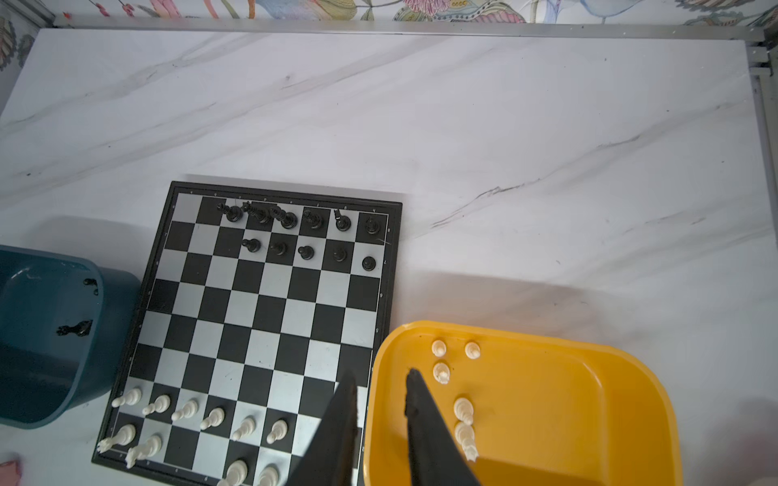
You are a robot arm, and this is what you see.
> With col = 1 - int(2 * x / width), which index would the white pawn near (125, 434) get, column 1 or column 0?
column 1
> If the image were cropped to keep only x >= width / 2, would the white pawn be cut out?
yes
